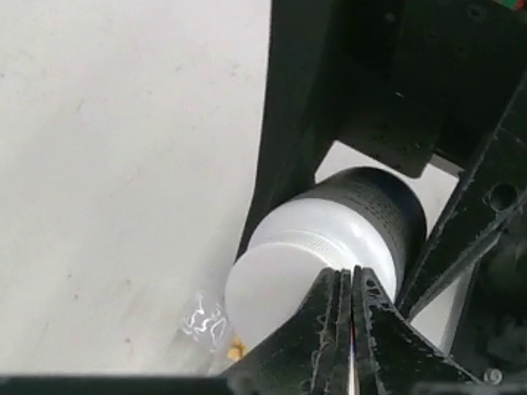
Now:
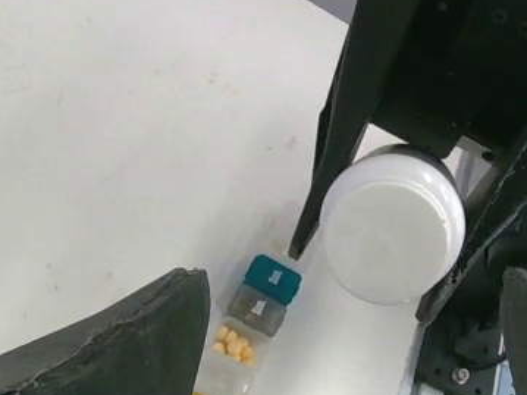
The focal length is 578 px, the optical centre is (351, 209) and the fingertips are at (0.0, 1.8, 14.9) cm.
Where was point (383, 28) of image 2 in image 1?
[295, 62]
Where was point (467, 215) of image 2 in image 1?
[414, 252]
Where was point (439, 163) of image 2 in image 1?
[389, 195]
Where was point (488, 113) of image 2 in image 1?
[455, 131]
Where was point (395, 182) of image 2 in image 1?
[291, 241]
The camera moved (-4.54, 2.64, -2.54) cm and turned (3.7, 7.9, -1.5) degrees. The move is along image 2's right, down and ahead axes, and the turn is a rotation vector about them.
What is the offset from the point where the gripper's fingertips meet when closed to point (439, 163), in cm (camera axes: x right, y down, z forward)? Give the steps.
Same point in image 1: (389, 195)
Lens distortion: small
With the camera's turn undone = (389, 195) rotated by (-3.7, -7.9, 1.5) degrees = (309, 232)
Shift in x = 309 − 439 = -130 px
Pixels from centre = 309 − 351 = -42 px
Depth = (focal length × move right − pixels from centre × move ahead) ÷ shift = (578 × (-4.54) − (-42) × (-2.54)) ÷ (-130) = (-2624.12 − 106.68) ÷ (-130) = -2730.8 ÷ (-130) = 21.0 cm
Right of the camera = (x − centre x) × depth ÷ focal length = (439 − 351) × 21.0 ÷ 578 = 3.2 cm
Down from the camera = (y − centre y) × depth ÷ focal length = (163 − 209) × 21.0 ÷ 578 = -1.7 cm
Offset = (right, down, depth) − fingertips = (3.2, -1.7, 21.0) − (0.0, 1.8, 14.9) = (3.2, -3.5, 6.1) cm
Between the fingers? no
